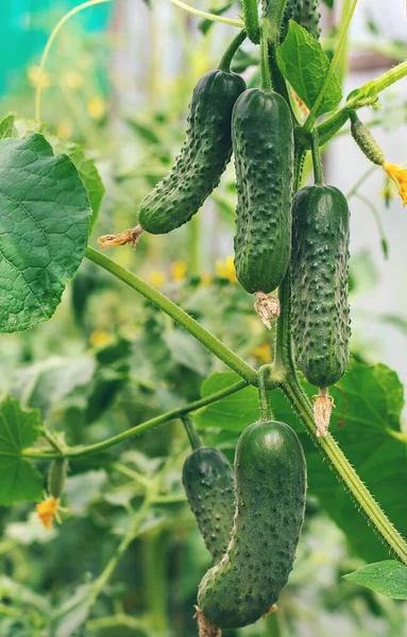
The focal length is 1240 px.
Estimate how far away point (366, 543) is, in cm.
85.0
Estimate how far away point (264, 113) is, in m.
0.586
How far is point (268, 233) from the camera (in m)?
0.583
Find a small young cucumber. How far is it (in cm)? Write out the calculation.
Position in the image: (259, 528)
Endpoints: (232, 627), (283, 424)
Span in pixels = √((283 - 232)² + (627 - 424)²) = 209 px
True span ≈ 10.0 cm
Depth = focal length × true span / span in pixels = 1240 × 10.0 / 209 = 59.3 cm
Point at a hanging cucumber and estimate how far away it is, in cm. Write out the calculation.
Position in the image: (321, 287)
Endpoints: (319, 185), (323, 433)
Span in pixels = √((323 - 319)² + (433 - 185)²) = 248 px
True span ≈ 12.0 cm
Depth = focal length × true span / span in pixels = 1240 × 12.0 / 248 = 60.0 cm
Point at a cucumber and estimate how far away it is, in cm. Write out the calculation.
Position in the image: (261, 188)
Endpoints: (261, 90), (264, 292)
Span in pixels = √((264 - 261)² + (292 - 90)²) = 202 px
True span ≈ 9.6 cm
Depth = focal length × true span / span in pixels = 1240 × 9.6 / 202 = 58.9 cm
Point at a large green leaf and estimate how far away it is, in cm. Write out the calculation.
Position in the image: (307, 69)
Endpoints: (290, 20), (328, 110)
Span in pixels = √((328 - 290)² + (110 - 20)²) = 98 px
True span ≈ 4.8 cm
Depth = focal length × true span / span in pixels = 1240 × 4.8 / 98 = 60.7 cm
